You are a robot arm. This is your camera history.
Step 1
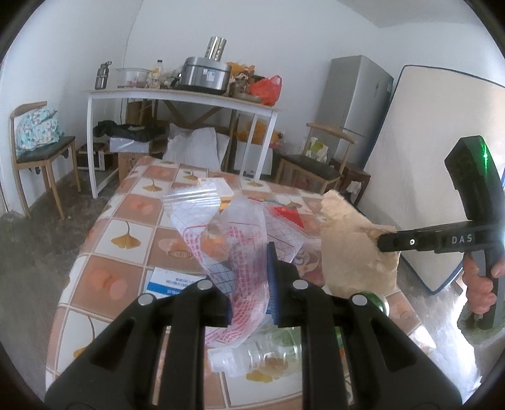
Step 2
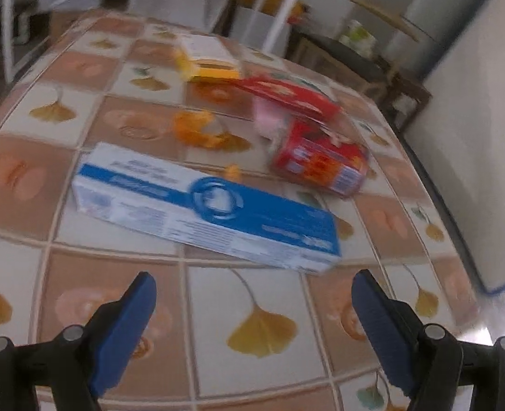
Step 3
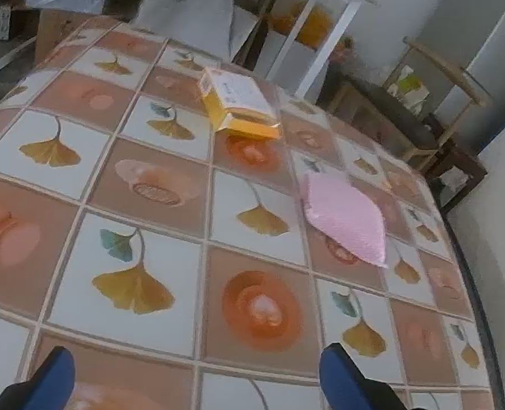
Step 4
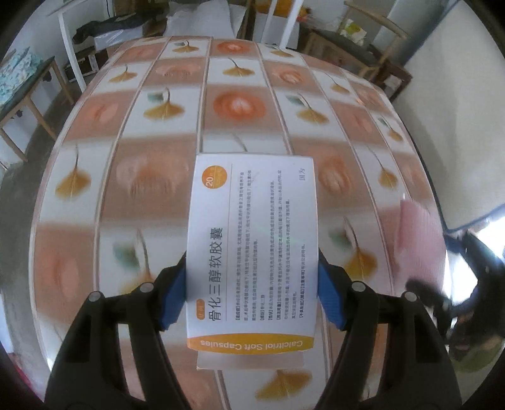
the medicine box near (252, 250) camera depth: 0.1 metres.
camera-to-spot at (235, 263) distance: 0.1 metres.
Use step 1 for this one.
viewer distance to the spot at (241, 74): 1.2 metres.
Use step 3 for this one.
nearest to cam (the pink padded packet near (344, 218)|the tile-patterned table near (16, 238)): The tile-patterned table.
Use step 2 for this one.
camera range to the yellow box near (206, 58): 0.4 metres.
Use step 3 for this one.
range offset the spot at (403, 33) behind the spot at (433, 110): 0.3 metres.
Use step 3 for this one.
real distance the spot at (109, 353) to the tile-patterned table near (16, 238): 0.1 metres.
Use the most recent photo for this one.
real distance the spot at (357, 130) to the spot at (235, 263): 0.3 metres.
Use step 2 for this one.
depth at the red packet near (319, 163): 0.3 metres.
